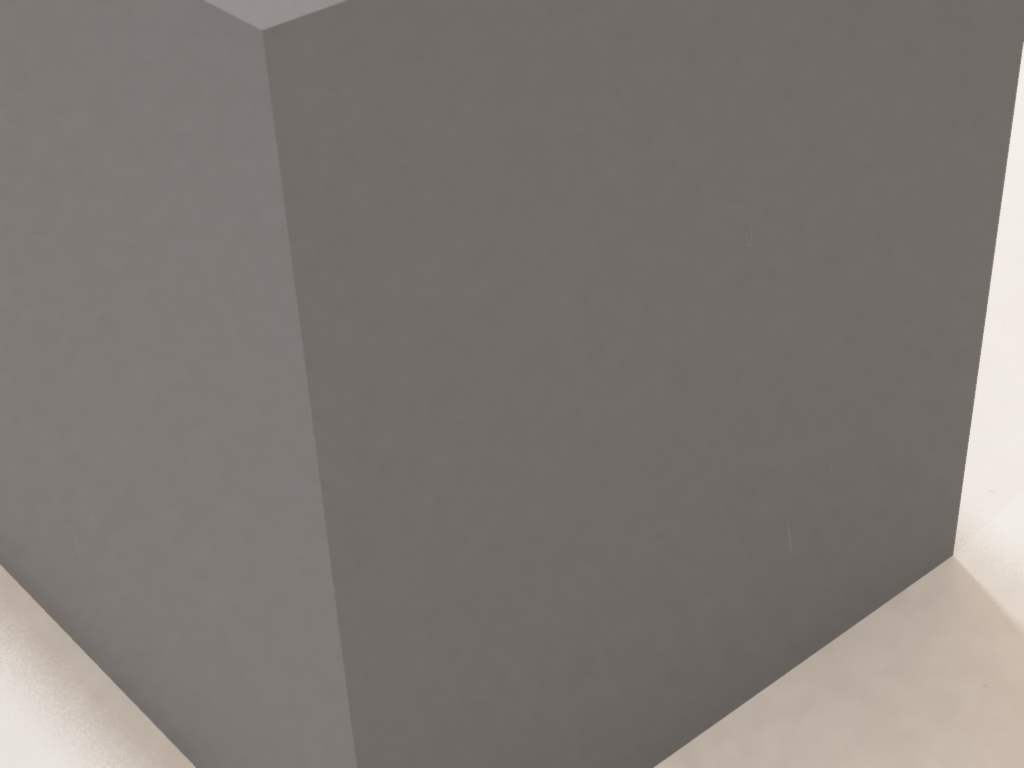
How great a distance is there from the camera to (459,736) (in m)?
0.372

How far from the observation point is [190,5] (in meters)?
0.277

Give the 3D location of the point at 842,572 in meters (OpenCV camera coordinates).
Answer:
(0.085, 0.049, 0.453)

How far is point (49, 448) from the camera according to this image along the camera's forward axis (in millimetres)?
425

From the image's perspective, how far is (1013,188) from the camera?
660 mm

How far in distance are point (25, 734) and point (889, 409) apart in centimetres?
23.3

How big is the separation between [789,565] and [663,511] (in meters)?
0.061

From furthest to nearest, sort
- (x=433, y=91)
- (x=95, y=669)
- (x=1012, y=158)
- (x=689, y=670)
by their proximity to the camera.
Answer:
(x=1012, y=158) > (x=95, y=669) > (x=689, y=670) > (x=433, y=91)

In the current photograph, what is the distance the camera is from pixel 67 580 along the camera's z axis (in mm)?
459

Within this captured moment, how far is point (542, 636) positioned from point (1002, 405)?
23.0 centimetres

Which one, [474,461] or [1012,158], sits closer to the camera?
[474,461]

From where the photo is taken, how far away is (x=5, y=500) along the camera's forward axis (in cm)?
47.3

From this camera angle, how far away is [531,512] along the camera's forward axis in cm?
35.6

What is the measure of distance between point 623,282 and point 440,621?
7.7 cm

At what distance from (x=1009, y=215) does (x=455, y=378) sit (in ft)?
1.242

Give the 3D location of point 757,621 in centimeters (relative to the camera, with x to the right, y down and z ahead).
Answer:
(6.1, 5.9, 43.5)

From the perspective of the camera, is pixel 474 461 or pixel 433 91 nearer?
pixel 433 91

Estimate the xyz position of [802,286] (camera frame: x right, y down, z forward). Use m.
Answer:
(0.064, -0.021, 0.386)

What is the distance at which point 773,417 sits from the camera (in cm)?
40.1

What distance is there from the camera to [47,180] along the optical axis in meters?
0.355

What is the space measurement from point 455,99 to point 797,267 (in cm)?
11.5

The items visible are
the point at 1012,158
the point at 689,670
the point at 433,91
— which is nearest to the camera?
the point at 433,91
